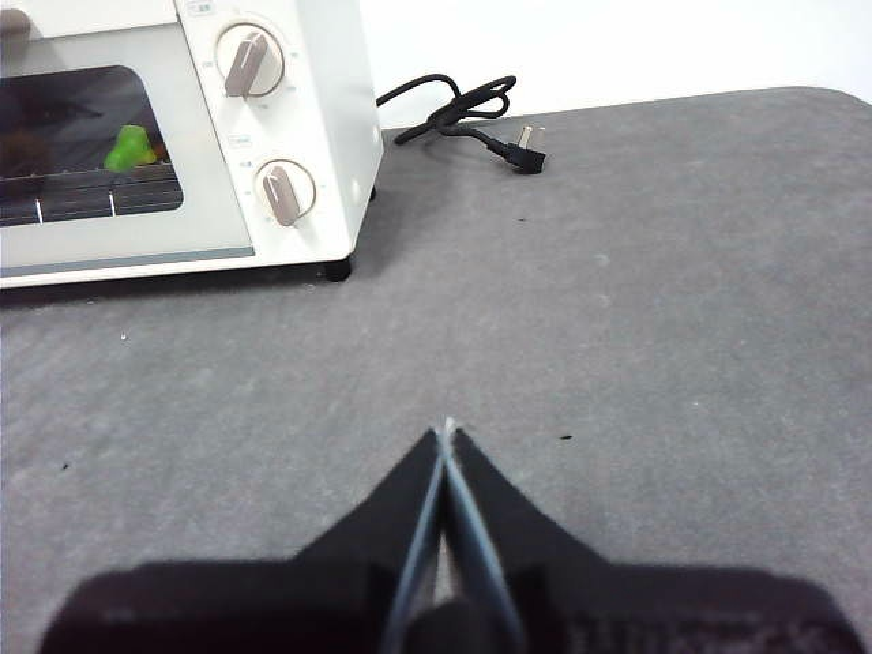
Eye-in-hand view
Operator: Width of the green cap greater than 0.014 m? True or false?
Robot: true
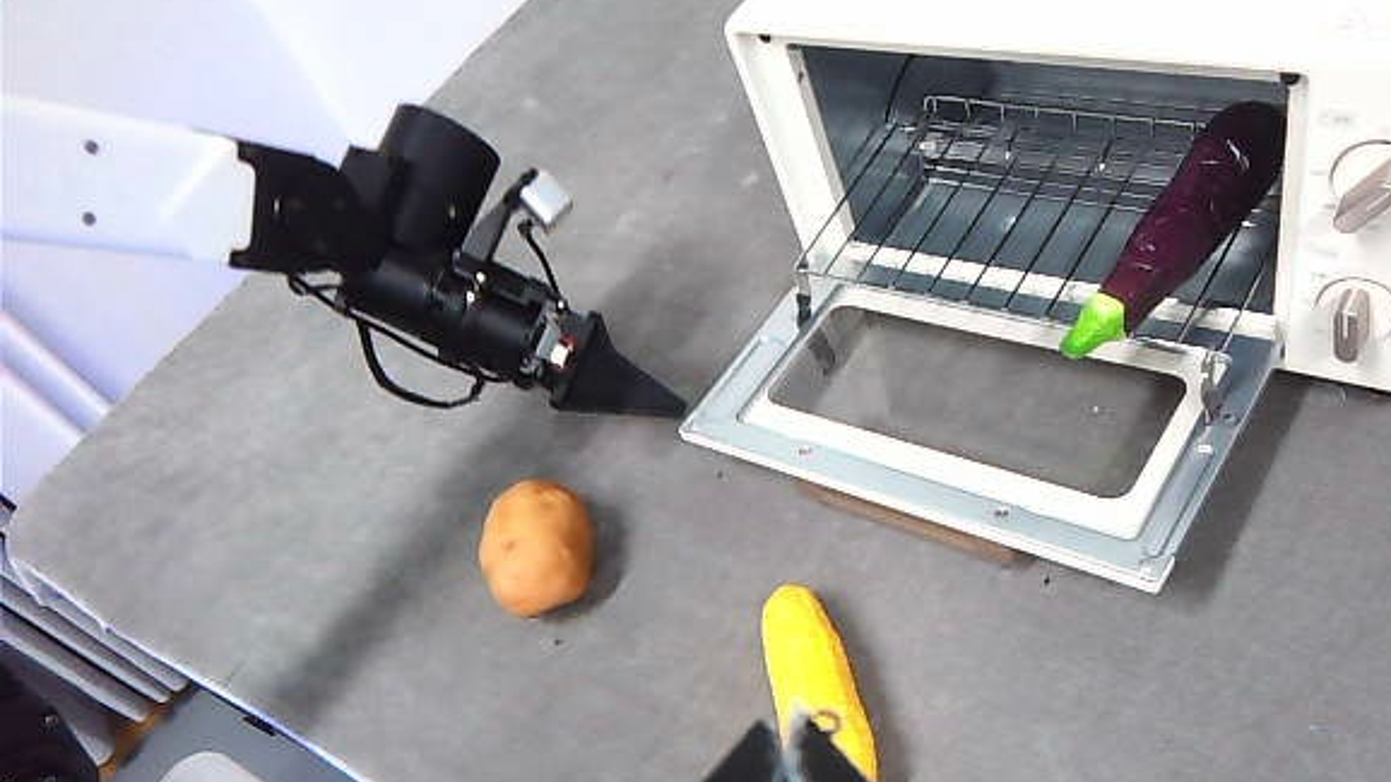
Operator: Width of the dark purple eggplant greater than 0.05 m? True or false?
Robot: false
